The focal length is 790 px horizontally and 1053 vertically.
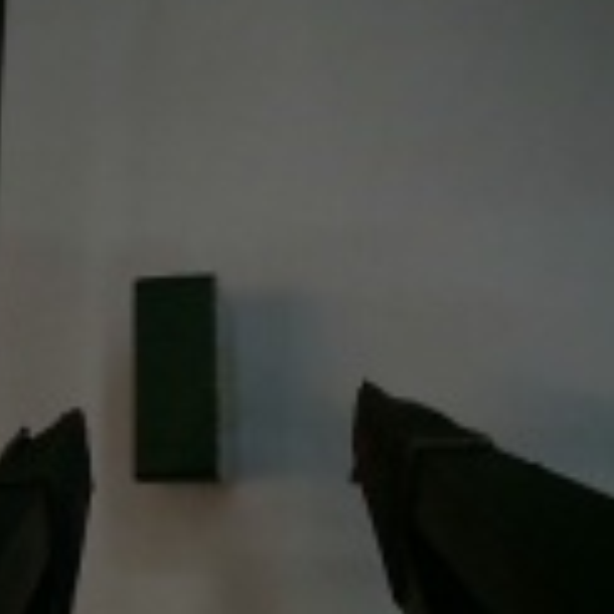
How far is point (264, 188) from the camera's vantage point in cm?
20.7

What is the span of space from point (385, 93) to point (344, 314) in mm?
44

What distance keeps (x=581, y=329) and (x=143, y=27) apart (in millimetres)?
127

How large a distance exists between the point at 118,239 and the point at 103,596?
70 mm

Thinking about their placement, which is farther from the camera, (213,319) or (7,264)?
(7,264)

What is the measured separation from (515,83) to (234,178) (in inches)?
2.86

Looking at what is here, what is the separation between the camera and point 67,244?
0.207 metres

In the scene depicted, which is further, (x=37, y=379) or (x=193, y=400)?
(x=37, y=379)

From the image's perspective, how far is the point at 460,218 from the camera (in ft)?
0.671

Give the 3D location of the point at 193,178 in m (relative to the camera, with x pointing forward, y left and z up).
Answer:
(0.208, 0.030, 0.025)

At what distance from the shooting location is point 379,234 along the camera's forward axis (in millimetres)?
205

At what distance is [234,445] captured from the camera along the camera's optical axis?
199 millimetres

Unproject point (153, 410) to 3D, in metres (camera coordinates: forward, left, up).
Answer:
(0.168, 0.033, -0.017)

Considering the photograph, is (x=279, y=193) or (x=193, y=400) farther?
(x=279, y=193)

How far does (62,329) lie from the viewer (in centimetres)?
20.4

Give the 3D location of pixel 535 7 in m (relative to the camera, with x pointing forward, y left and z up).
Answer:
(0.210, -0.057, 0.056)

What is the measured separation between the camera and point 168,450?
16.7cm

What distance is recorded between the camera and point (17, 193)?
0.209m

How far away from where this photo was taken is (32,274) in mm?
206

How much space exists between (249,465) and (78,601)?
2.04 inches
